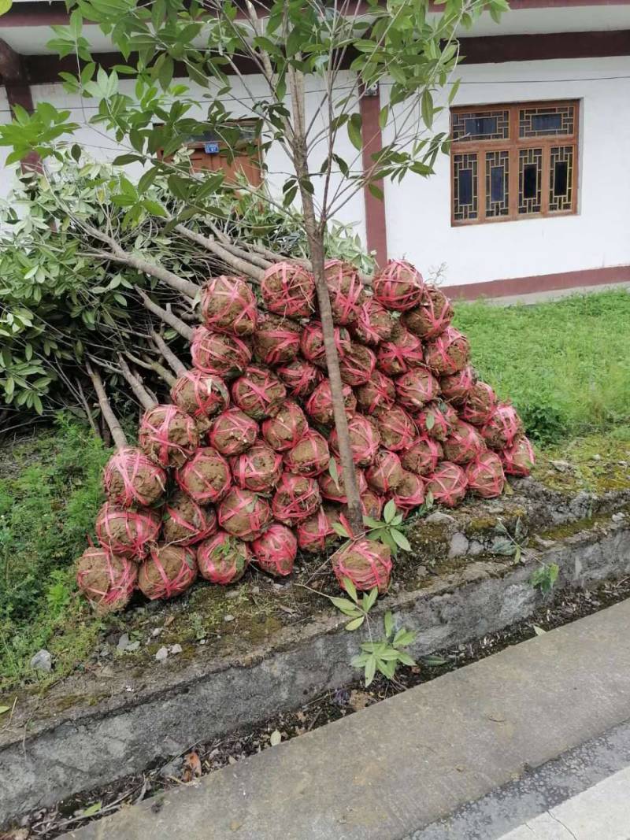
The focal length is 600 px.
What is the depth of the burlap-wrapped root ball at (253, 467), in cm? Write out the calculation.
Endpoints: (230, 466), (282, 466)
Real size ≈ 21.0 cm
Size in the image = 282 - 230 = 52 px
Depth = focal length * real size / size in the image = 600 * 21.0 / 52 = 242.3 cm
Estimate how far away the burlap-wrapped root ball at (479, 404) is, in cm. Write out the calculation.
Endpoints: (490, 386), (469, 423)
Real size ≈ 21.5 cm
Size in the image = sqrt((490 - 469)^2 + (423 - 386)^2) = 43 px
Depth = focal length * real size / size in the image = 600 * 21.5 / 43 = 300.0 cm
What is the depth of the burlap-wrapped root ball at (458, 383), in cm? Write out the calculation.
Endpoints: (441, 395), (476, 378)
Real size ≈ 18.4 cm
Size in the image = sqrt((476 - 441)^2 + (395 - 378)^2) = 39 px
Depth = focal length * real size / size in the image = 600 * 18.4 / 39 = 283.1 cm
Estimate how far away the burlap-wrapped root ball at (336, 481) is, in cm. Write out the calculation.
Endpoints: (321, 474), (363, 493)
Real size ≈ 19.9 cm
Size in the image = sqrt((363 - 321)^2 + (493 - 474)^2) = 46 px
Depth = focal length * real size / size in the image = 600 * 19.9 / 46 = 259.6 cm
